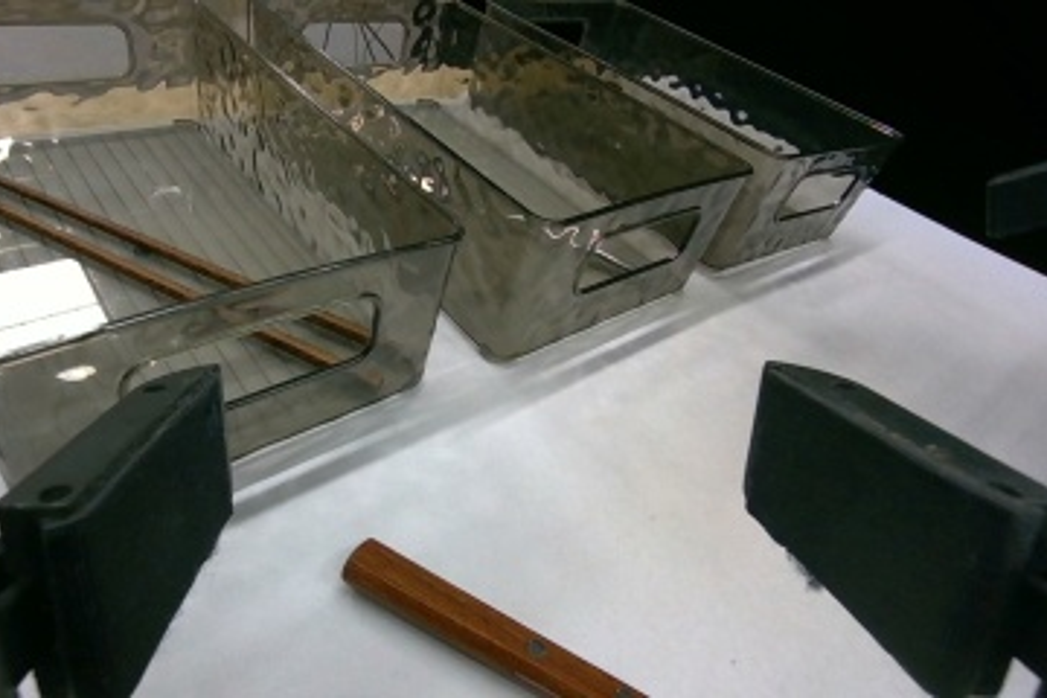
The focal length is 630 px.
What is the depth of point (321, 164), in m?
0.286
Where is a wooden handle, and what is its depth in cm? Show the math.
Location: (382, 574)
Edge pixels: (478, 656), (501, 616)
Apparent span = √((501 − 478)² + (656 − 616)²) = 46 px
Actual span ≈ 1.3 cm
Depth = focal length × actual span ÷ apparent span = 630 × 1.3 ÷ 46 = 17.8 cm
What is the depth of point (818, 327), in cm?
36.2
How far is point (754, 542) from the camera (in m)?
0.241
